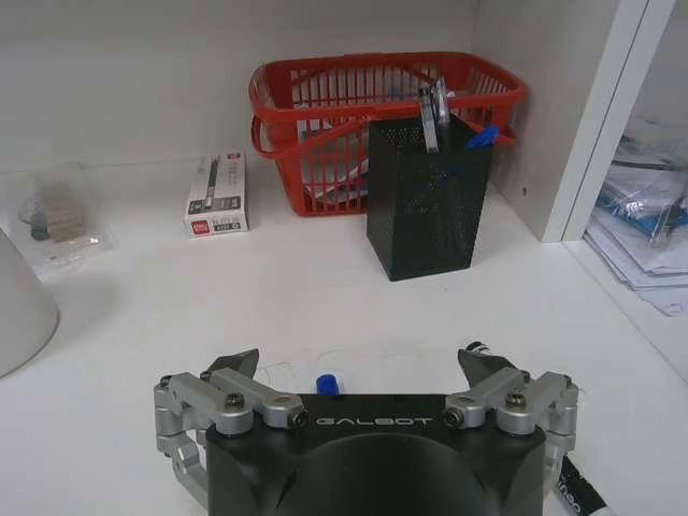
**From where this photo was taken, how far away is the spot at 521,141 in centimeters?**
40.0 centimetres

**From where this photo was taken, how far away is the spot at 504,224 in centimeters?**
40.6 centimetres

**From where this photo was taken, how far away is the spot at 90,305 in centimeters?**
33.5 centimetres

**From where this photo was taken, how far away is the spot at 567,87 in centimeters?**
32.5 centimetres

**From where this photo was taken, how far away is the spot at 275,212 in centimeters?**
43.6 centimetres

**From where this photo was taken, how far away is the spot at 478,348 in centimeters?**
26.8 centimetres

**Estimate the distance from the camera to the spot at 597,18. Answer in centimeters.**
28.7 centimetres

